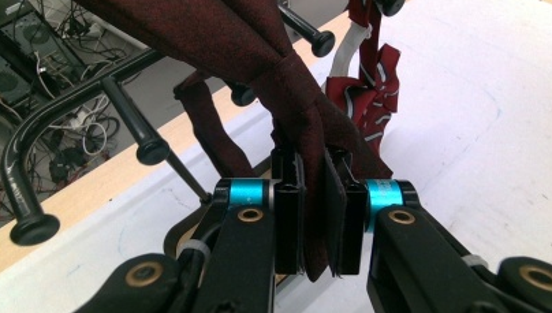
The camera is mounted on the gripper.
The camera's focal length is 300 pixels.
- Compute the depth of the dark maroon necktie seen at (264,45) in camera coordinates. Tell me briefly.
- Depth: 2.9in.
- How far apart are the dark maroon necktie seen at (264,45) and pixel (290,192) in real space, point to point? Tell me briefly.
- Somewhere around 1.5in.
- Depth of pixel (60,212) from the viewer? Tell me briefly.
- Depth: 13.5in.
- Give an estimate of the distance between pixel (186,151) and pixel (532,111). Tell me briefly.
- Close to 15.1in.
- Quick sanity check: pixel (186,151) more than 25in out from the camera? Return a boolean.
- False
